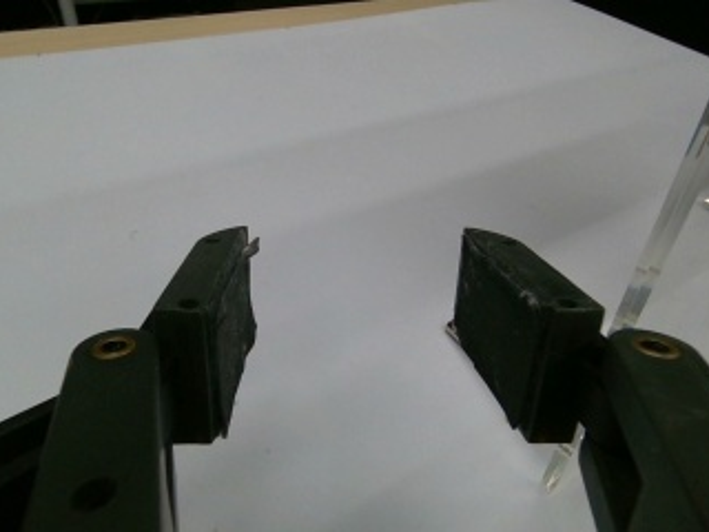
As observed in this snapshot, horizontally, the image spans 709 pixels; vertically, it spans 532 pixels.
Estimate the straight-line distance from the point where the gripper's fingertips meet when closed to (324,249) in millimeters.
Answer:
121

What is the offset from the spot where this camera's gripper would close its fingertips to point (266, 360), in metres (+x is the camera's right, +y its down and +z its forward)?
(-0.036, 0.034, 0.071)

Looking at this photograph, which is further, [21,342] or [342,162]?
[342,162]

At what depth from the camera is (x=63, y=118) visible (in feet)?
0.898

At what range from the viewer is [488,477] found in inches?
6.52

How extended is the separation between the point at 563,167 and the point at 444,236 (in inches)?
4.83

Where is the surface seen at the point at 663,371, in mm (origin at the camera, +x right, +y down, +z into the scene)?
(42, 15, 69)

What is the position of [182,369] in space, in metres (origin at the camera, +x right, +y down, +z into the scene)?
(-0.027, 0.016, 0.074)

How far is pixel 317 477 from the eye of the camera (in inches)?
6.13

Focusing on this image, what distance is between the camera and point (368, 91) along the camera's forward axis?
355mm

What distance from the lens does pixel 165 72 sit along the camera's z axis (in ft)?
1.084

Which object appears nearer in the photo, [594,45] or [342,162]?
[342,162]

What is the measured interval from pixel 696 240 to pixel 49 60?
16.64 inches

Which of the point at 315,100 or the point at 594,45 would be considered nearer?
the point at 315,100

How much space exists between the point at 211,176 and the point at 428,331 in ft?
0.468

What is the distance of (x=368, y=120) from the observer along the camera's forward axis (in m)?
0.326

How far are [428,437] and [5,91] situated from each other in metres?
0.317

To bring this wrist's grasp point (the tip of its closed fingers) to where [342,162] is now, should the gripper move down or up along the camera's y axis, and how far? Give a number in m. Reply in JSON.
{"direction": "up", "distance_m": 0.063}

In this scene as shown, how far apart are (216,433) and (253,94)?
0.962ft

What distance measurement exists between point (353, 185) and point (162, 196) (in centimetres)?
10.3

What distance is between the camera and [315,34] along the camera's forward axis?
1.376 feet

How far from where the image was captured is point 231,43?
1.247ft

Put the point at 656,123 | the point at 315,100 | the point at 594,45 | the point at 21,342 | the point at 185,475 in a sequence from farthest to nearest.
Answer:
the point at 594,45
the point at 656,123
the point at 315,100
the point at 21,342
the point at 185,475

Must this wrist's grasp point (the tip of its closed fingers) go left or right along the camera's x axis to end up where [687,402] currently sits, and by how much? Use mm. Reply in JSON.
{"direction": "right", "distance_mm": 39}

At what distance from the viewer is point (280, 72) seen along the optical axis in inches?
14.06

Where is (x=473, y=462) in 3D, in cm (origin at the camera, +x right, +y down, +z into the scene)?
(4.1, 6.8, 16.8)

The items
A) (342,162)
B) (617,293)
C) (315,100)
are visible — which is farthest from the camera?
(315,100)
